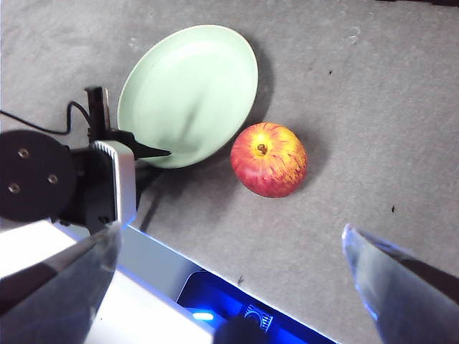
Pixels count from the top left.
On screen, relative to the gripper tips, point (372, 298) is lower.
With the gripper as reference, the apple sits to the right.
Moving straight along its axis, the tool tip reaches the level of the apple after 16.6 cm.
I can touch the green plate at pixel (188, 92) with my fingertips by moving 6.2 cm to the left, 1.3 cm up and 33.3 cm forward.
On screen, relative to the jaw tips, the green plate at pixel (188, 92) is higher.
